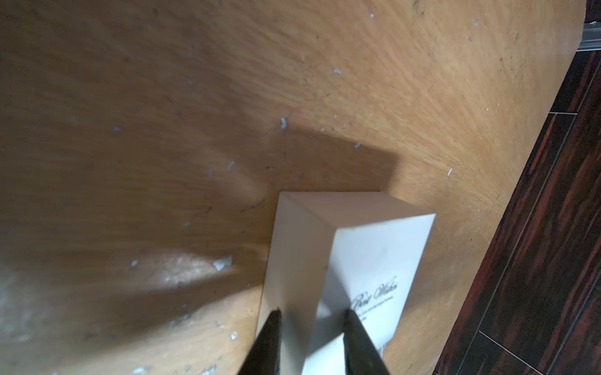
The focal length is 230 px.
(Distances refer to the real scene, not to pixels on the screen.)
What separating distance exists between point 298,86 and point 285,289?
2.97 inches

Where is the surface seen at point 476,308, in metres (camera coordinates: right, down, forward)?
(0.384, 0.247, 0.488)

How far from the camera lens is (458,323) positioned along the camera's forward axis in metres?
0.51

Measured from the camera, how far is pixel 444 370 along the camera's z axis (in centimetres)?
52.3

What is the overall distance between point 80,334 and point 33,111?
6.1 centimetres

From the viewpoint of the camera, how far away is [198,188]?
0.08m

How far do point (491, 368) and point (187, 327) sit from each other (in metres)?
0.65

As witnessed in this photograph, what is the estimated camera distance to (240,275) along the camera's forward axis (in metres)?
0.10

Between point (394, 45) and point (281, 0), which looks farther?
point (394, 45)

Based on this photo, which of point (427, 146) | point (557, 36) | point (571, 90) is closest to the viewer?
point (427, 146)

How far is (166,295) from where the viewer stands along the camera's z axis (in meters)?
0.08

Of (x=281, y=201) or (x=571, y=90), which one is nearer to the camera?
(x=281, y=201)

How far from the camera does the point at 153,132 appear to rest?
0.06 metres

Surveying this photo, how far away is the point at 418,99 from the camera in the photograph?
5.51 inches

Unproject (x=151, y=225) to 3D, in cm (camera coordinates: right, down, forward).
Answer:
(-4.7, 1.1, 7.2)

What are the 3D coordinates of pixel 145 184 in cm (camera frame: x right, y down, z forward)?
(-4.5, -0.1, 6.7)

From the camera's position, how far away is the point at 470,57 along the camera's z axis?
6.50 inches

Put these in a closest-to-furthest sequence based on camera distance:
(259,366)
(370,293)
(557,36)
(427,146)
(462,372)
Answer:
(259,366), (370,293), (427,146), (557,36), (462,372)

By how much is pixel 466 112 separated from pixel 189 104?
21.6 centimetres

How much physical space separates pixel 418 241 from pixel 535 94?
36.8 cm

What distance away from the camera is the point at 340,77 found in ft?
0.32

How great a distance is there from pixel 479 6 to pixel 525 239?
487mm

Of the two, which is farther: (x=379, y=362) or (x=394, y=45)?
(x=394, y=45)
